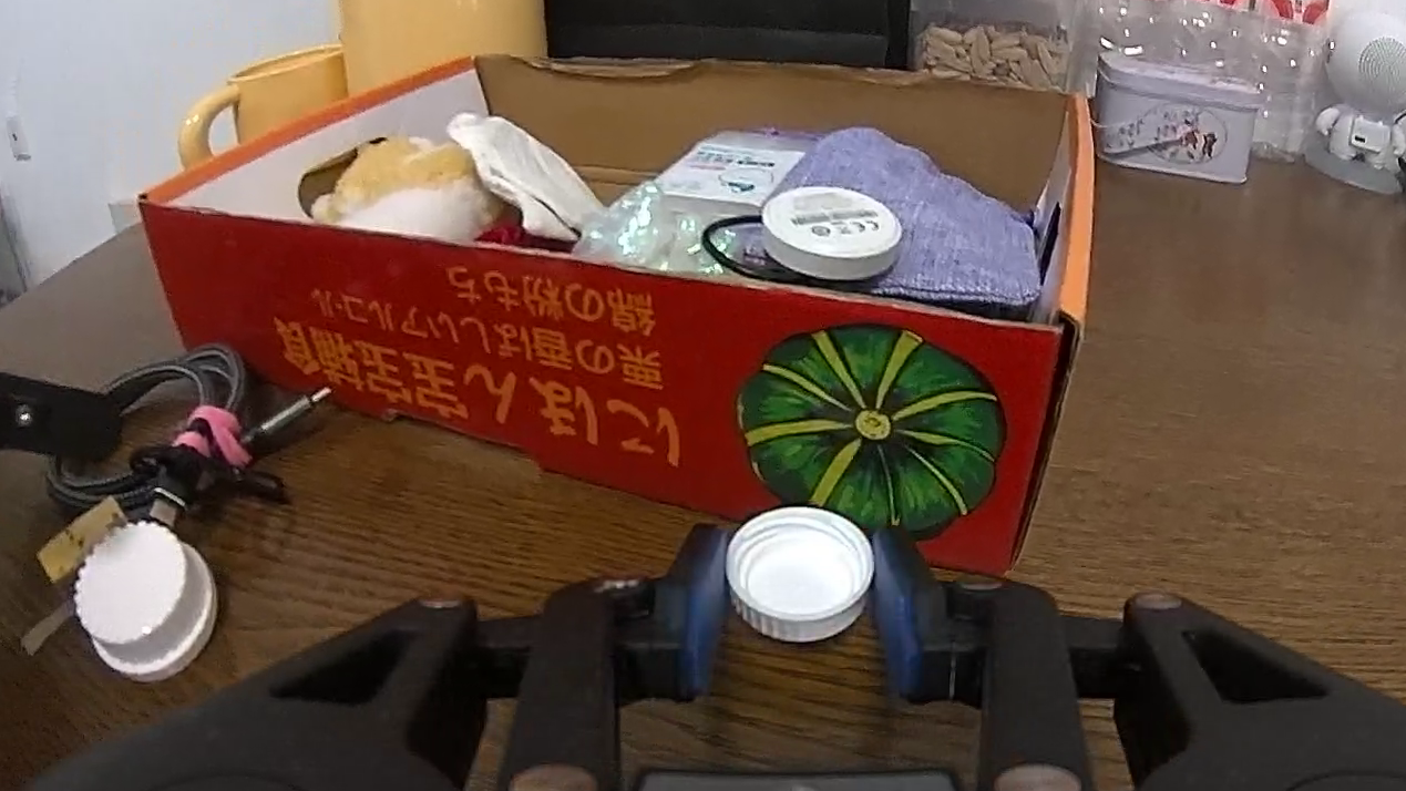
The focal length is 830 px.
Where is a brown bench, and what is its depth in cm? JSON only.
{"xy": [1353, 439], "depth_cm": 23.7}
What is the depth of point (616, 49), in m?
0.562
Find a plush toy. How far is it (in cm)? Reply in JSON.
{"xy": [411, 195], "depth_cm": 27.9}
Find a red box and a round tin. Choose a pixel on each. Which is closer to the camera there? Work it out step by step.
Red box: at (622, 372), depth ≈ 19.2 cm
Round tin: at (829, 230), depth ≈ 23.3 cm
Comparison: 19.2 < 23.3
Answer: red box
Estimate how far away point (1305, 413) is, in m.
0.251
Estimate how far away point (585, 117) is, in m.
0.419
